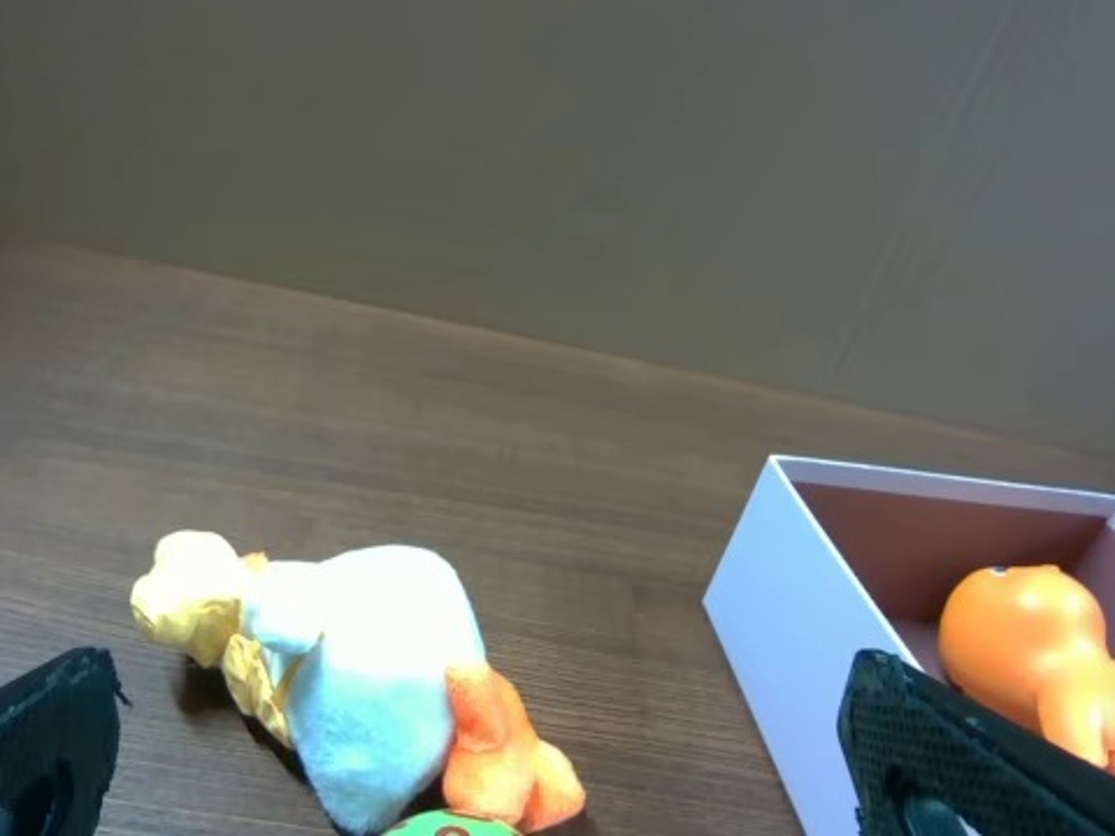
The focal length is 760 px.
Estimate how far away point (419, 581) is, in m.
0.259
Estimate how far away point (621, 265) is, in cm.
59.7
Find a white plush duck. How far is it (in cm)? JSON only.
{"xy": [356, 688], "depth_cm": 23.5}
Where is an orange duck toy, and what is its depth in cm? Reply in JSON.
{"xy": [1041, 653], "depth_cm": 31.8}
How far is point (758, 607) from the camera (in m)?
0.331
